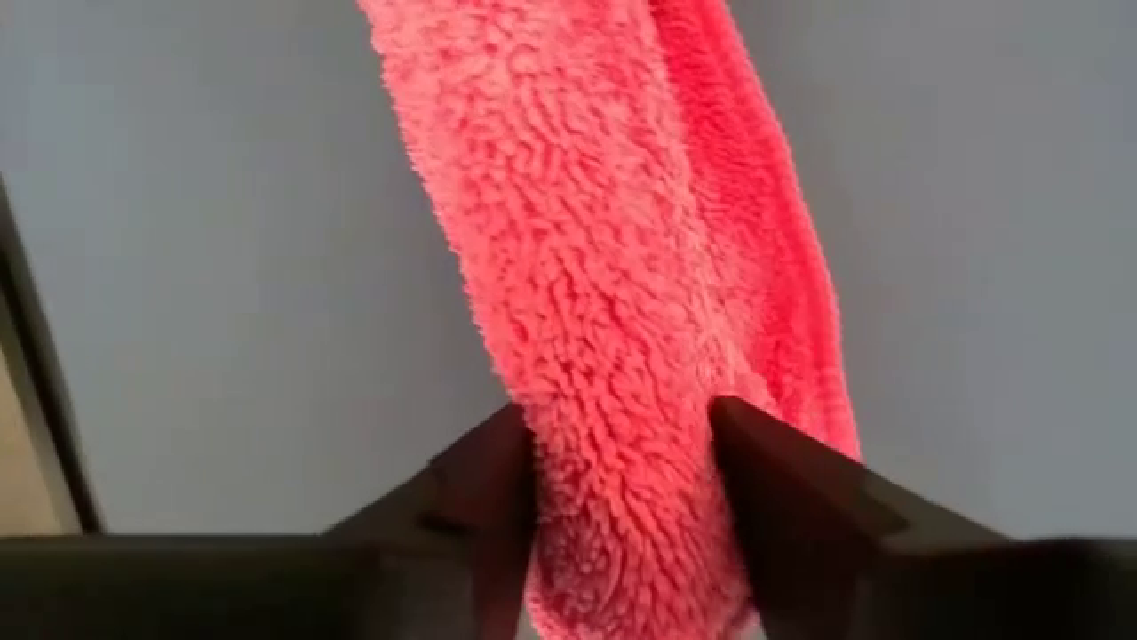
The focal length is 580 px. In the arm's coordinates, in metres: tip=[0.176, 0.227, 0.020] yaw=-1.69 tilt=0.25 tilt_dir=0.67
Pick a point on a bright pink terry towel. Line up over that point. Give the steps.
Bright pink terry towel: at (594, 136)
Going straight down, the gripper lands at: (627, 419)
Error right in the image ≈ -0.006 m
Error up in the image ≈ 0.051 m
Image right, in the arm's axes = (cos(yaw), sin(yaw)) = (cos(-1.69), sin(-1.69)) = (-0.119, -0.993)
Image up, in the arm's axes = (-sin(yaw), cos(yaw)) = (0.993, -0.119)
Move = error right * image right + error up * image up = -0.006 * (-0.119, -0.993) + 0.051 * (0.993, -0.119) = (0.051, 0.000) m
New position = tip + move = (0.176, 0.227) + (0.051, 0.000) = (0.227, 0.227) m
Distance to move = sqrt(0.051^2 + 0.000^2) = 0.051 m
Lined up before the move (within 0.02 m)? 0.051 >= 0.02, so no
